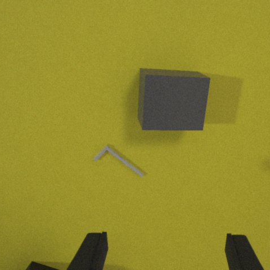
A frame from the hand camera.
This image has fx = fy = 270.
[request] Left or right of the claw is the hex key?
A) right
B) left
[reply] B) left
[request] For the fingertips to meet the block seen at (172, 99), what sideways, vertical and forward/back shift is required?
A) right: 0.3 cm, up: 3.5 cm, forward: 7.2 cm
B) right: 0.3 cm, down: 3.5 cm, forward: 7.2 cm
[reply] A) right: 0.3 cm, up: 3.5 cm, forward: 7.2 cm
